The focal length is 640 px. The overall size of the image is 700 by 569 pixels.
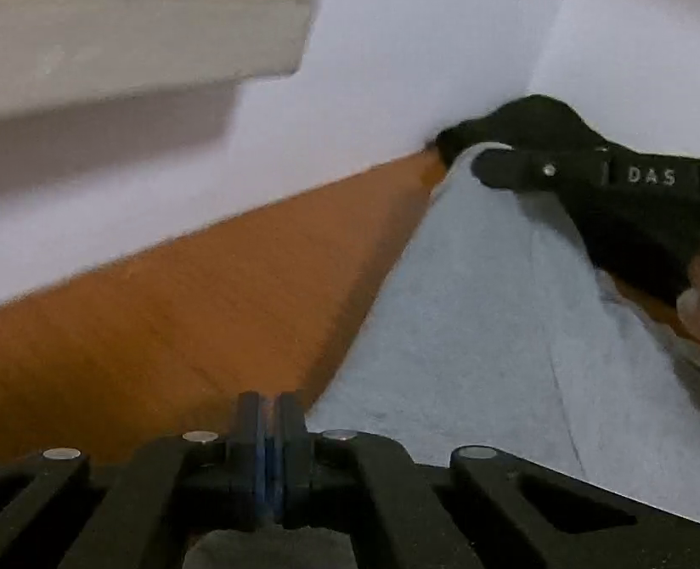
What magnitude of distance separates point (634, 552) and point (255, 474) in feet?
0.195

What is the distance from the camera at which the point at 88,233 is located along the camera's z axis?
20.1cm

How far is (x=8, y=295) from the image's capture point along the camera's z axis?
18.2 centimetres

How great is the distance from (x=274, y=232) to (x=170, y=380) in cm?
10.7

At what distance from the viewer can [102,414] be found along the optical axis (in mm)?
167

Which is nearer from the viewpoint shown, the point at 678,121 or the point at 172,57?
the point at 172,57

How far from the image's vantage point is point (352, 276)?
27.1 centimetres

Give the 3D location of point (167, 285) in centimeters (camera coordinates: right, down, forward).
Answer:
(-6.6, 0.1, 22.2)

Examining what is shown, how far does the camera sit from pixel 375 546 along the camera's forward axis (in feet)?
0.265

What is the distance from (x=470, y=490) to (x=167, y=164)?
0.169 meters

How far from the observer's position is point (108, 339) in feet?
0.628

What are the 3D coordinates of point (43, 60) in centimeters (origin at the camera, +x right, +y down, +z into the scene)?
(-5.9, -4.3, 10.7)

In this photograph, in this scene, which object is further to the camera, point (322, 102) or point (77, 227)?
point (322, 102)

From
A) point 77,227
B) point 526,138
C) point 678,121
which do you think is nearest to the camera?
point 77,227

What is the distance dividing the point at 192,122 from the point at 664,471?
0.227 m

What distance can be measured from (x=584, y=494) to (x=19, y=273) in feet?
0.568

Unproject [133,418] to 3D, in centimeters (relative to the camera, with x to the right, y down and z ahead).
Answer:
(-6.1, 3.9, 17.1)

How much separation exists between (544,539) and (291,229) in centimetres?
22.5

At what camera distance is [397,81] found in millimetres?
337

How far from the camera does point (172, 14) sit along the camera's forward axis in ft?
0.424

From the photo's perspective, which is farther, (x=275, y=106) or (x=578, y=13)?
(x=578, y=13)

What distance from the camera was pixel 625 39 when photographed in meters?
0.583

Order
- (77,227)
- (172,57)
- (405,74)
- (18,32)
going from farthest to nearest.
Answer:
(405,74) > (77,227) > (172,57) > (18,32)
